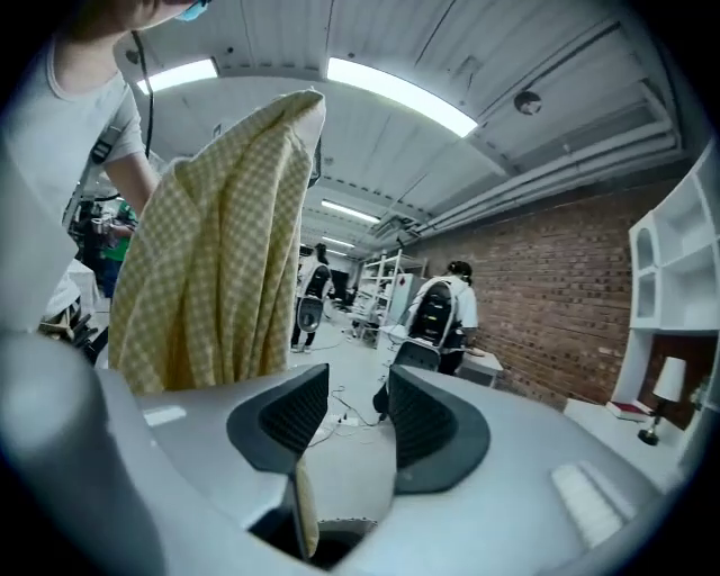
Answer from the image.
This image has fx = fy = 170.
I need the depth offset of the spot at pixel (380, 225) relative to the spot at pixel (323, 192), please. [m]
by 0.91 meters
What's the range from the camera to the spot at pixel (377, 433) in m?
I'd say 1.05 meters.
Find the distance between the spot at pixel (378, 299) and the camera. [m]
It's 3.86 meters away.
the camera and the spot at pixel (469, 307) less than 0.5 meters apart? Yes or no?
No.
Give me the range from the camera to the spot at pixel (465, 362). [m]
Somewhere near 1.22 meters.
Work out how far the spot at pixel (392, 268) is from the camera's viewpoint. [m]
The spot at pixel (392, 268) sits about 4.12 meters away.
Measure the spot at pixel (380, 225) to the spot at pixel (323, 192), straight line. [m]
About 1.66 meters, straight-line.
